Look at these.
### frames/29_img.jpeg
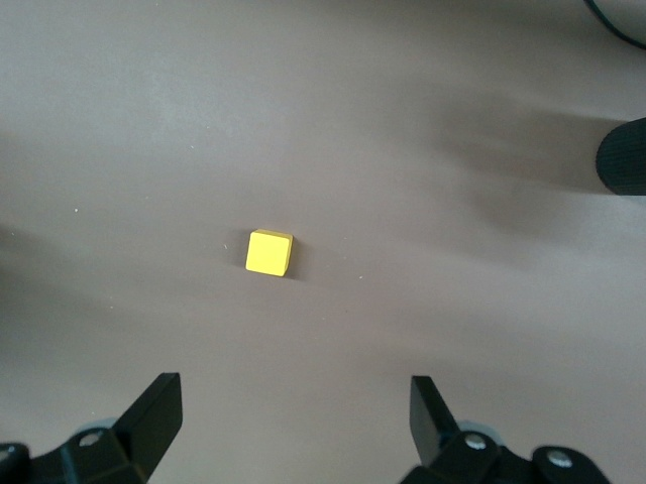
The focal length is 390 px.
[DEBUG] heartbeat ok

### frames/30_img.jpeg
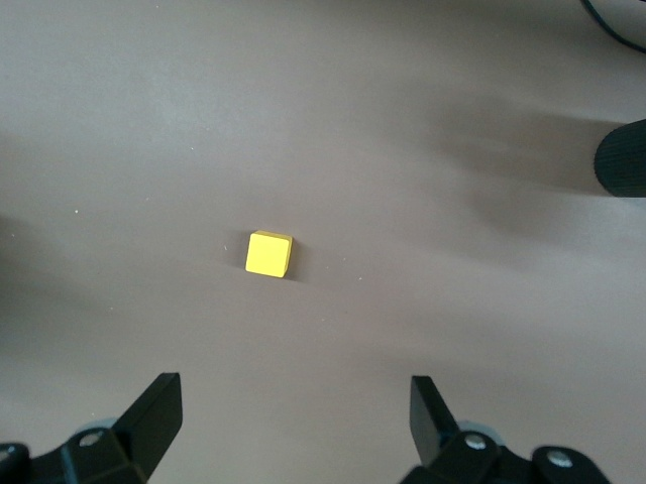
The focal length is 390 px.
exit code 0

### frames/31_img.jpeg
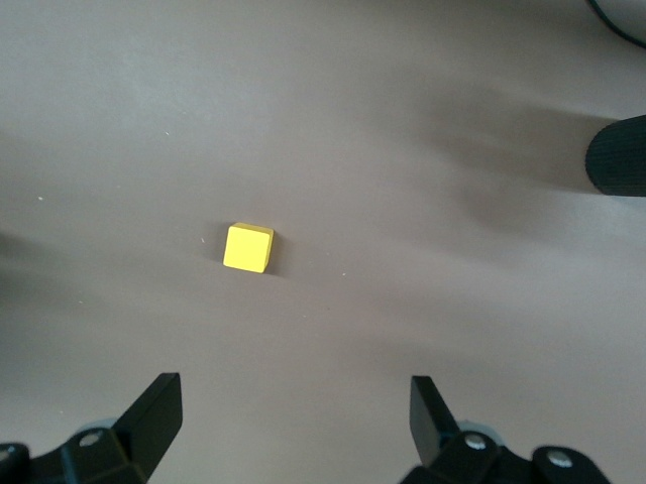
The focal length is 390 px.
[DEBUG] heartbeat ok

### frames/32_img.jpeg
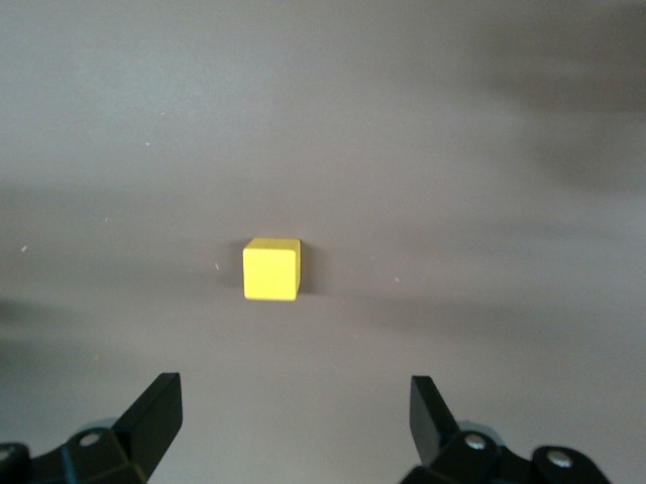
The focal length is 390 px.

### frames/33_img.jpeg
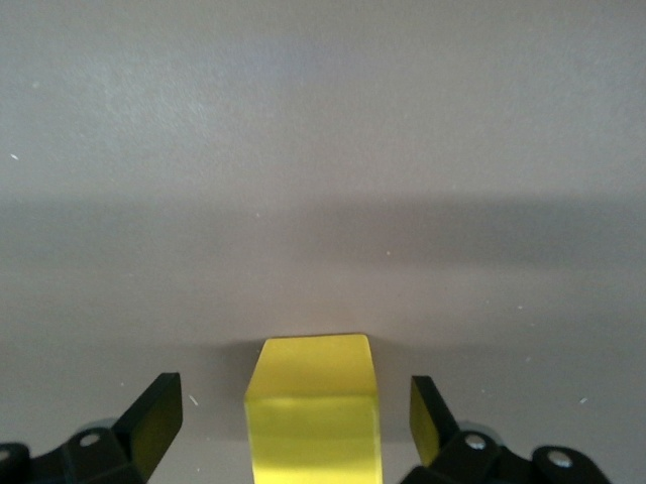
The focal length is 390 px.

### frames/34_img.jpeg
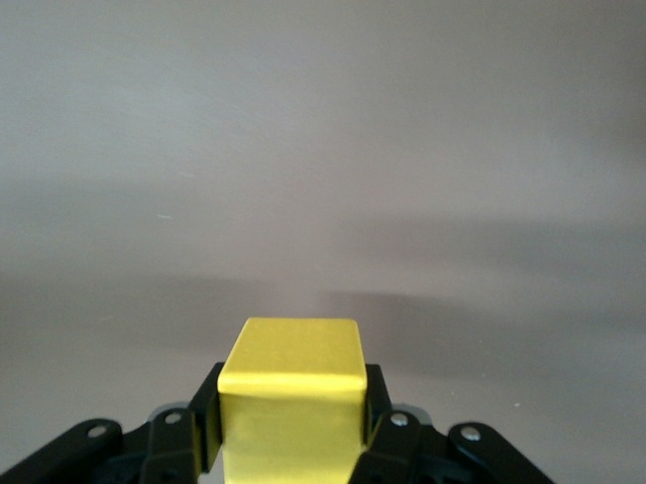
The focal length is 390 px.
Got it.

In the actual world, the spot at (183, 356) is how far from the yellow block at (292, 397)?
20.7 cm
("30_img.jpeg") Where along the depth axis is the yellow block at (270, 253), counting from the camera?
49.9 cm
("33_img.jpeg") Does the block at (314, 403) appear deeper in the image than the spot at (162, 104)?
no
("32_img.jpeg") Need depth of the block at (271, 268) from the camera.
37.0 cm
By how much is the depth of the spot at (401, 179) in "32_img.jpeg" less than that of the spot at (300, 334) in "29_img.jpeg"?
17.3 cm
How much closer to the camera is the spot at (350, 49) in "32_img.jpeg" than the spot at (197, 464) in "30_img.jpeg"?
23.9 cm
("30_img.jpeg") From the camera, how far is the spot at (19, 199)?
55.6 cm
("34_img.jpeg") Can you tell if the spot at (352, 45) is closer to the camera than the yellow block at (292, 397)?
no
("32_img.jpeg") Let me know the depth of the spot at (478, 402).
44.9 cm
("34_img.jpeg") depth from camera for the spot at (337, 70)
25.2 cm
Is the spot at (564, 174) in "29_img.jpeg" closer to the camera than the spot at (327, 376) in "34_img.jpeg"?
no
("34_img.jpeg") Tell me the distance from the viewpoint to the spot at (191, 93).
26.1 cm
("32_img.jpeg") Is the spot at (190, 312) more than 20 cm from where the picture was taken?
yes
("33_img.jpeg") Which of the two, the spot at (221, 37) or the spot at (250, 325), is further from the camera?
the spot at (250, 325)
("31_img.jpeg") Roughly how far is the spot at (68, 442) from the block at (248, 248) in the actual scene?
37.4 cm
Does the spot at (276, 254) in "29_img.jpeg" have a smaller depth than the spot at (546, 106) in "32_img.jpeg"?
no
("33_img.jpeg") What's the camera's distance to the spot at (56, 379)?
20.3 cm
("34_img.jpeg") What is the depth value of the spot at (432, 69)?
24.9 cm
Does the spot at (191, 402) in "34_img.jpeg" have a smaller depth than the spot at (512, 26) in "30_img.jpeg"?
yes
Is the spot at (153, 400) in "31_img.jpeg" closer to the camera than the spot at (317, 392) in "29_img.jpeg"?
yes
